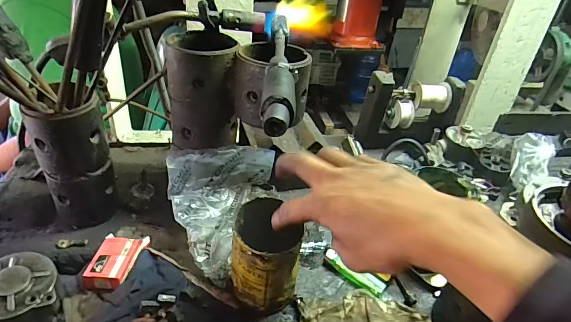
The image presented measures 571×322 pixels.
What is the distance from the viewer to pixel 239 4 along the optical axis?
27.44 inches

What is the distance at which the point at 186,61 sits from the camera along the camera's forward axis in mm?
418

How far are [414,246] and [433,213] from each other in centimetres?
2.5

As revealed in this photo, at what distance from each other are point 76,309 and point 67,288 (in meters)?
0.038

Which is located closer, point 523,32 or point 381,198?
point 381,198

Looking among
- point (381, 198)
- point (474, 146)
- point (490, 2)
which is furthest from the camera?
point (490, 2)

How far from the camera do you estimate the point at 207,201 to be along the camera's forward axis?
48.6 cm

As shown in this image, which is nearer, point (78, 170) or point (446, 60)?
point (78, 170)

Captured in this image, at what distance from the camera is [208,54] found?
1.352ft

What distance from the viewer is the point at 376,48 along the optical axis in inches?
35.11

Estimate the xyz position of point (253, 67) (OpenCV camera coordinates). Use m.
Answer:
(-0.036, -0.104, 0.403)

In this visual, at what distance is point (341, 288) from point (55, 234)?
1.218 ft

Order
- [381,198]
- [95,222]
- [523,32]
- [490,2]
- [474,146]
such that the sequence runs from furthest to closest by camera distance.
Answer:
[490,2] > [523,32] > [474,146] > [95,222] > [381,198]

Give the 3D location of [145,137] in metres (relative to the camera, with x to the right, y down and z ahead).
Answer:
(-0.251, -0.042, 0.645)

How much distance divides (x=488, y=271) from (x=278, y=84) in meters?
0.208

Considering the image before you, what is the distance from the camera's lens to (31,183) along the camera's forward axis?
1.760ft

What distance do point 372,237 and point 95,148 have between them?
0.339 metres

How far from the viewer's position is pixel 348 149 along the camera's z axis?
0.654 meters

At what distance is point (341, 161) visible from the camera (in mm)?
322

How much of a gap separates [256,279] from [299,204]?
0.111 metres

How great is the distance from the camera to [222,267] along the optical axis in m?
0.435

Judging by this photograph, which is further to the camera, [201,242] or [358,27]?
[358,27]

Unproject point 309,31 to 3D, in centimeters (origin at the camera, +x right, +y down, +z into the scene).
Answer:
(3.3, -18.4, 52.4)
